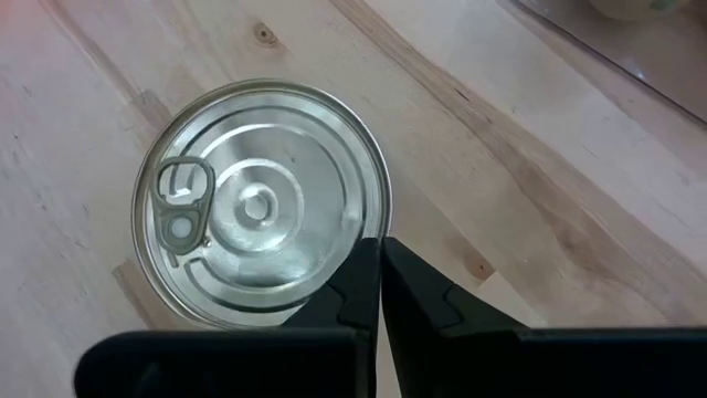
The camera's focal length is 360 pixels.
How far does the tin can at (260, 205) sit from the point at (55, 58)?
=> Straight line: 15.6cm.
i need the depth for the point at (98, 174)
=> 17.4cm from the camera.
Which is nearer to the camera, would you say: the point at (614, 128) or the point at (315, 108)?
=> It's the point at (315, 108).
Given the point at (377, 110) and the tin can at (260, 205), return the one closer to the camera.
=> The tin can at (260, 205) is in front.
Need depth of the point at (361, 226) from the camera.
=> About 13.0cm.
I'd like the distance from the camera to the point at (55, 58).
=> Around 18.8cm.
Give the depth of the point at (201, 82) relative to the camera.
=> Looks like 17.7cm.
